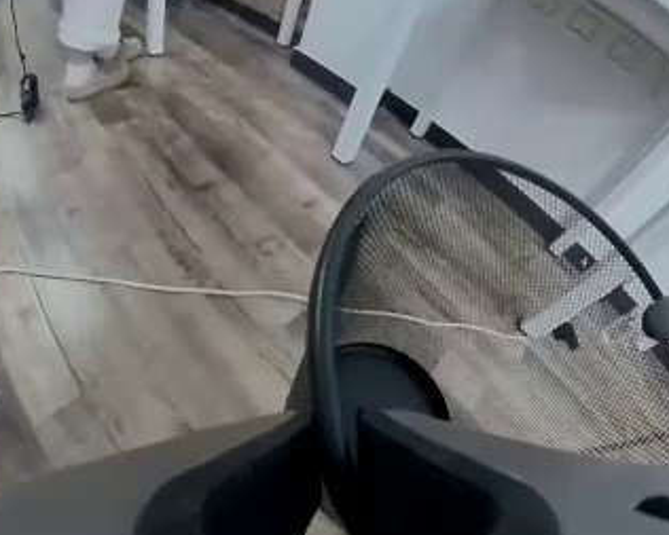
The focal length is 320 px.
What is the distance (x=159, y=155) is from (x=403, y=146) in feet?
2.810

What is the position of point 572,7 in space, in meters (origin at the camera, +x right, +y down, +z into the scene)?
(0.758, -0.824, 0.692)

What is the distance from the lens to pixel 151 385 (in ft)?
1.452

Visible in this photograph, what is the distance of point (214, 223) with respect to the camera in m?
0.669

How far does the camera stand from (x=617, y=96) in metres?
0.741

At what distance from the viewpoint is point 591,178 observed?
918 mm

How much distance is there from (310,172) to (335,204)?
5.26 inches

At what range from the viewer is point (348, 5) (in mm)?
1010

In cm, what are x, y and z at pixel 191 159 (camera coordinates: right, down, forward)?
(-37.2, -27.9, 76.4)

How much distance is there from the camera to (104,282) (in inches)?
19.95

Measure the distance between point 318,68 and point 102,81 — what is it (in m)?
0.851

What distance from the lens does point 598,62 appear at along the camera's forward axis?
730 millimetres

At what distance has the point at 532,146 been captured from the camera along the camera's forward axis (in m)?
1.014

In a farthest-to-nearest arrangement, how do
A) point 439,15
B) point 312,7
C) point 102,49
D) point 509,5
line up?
point 312,7 → point 439,15 → point 509,5 → point 102,49

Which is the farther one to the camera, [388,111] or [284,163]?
[388,111]

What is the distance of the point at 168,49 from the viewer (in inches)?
43.72

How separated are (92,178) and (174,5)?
5.709 feet

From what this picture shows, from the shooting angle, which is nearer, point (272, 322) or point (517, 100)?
point (272, 322)

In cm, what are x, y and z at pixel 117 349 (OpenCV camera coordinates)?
(-35.0, 13.5, 45.2)

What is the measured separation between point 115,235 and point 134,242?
0.045 m

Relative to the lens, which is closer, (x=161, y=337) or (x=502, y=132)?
(x=161, y=337)

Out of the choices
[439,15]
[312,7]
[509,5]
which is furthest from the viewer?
[312,7]

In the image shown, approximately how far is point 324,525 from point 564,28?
142.6 cm
